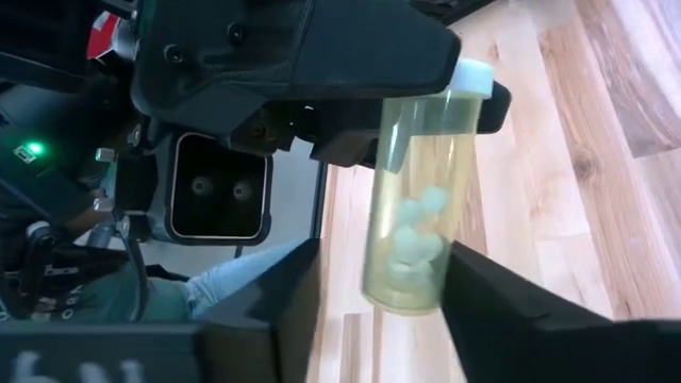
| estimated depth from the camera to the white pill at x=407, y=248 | 0.091 metres |
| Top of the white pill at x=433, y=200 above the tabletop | 0.264 metres |
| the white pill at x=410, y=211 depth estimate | 0.090 metres |
